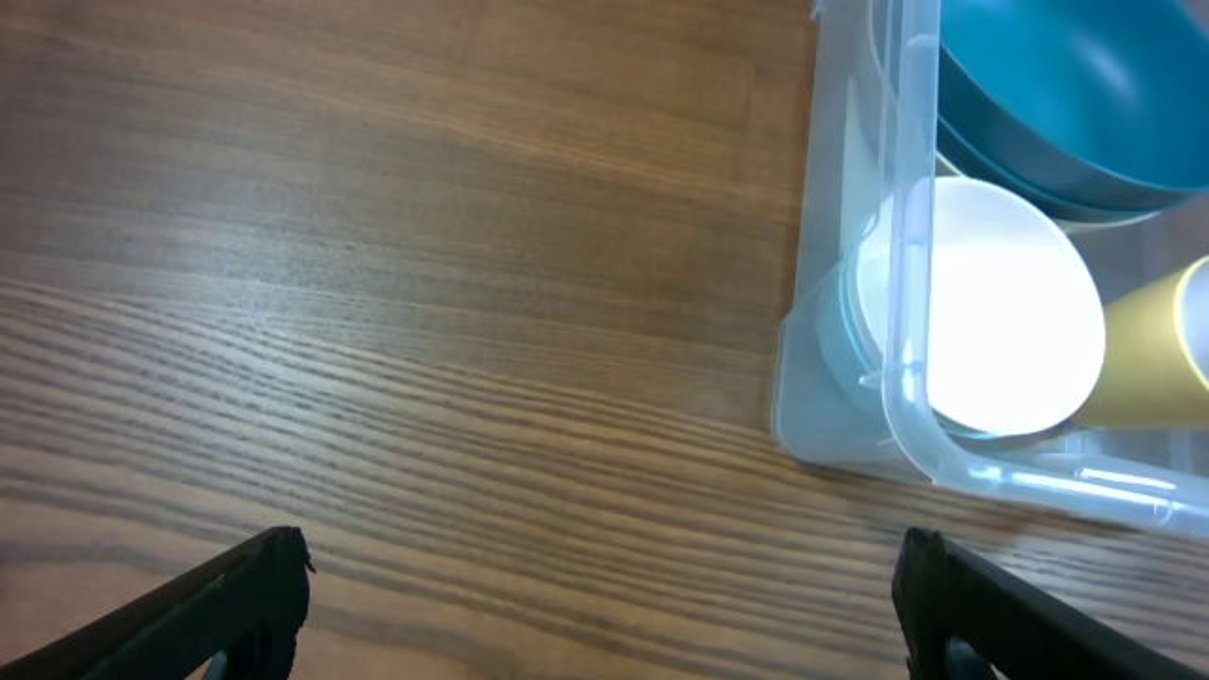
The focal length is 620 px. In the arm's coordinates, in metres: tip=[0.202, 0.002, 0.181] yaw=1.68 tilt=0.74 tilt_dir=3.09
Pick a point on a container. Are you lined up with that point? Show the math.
Container: at (1030, 469)
Going straight down, the gripper lands at: (542, 527)
Error right in the picture: about 0.139 m
Error up in the picture: about 0.020 m
Picture right, in the arm's axes = (cos(yaw), sin(yaw)) = (cos(1.68), sin(1.68)) = (-0.109, 0.994)
Picture up, in the arm's axes = (-sin(yaw), cos(yaw)) = (-0.994, -0.109)
Move = error right * picture right + error up * picture up = 0.139 * (-0.109, 0.994) + 0.020 * (-0.994, -0.109) = (-0.035, 0.136) m
Goal = tip + move = (0.202, 0.002) + (-0.035, 0.136) = (0.167, 0.138) m
Length of the move = sqrt((-0.035)^2 + 0.136^2) = 0.140 m
Lined up (within 0.02 m)? 0.140 >= 0.02, so no
